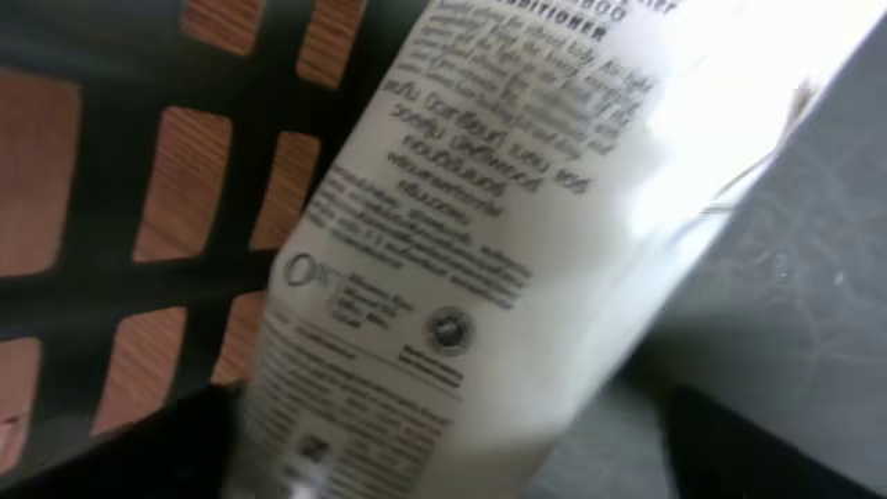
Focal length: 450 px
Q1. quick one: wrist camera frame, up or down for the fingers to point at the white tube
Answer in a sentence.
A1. From the wrist cam's viewpoint, getting the tool on the white tube means going up.

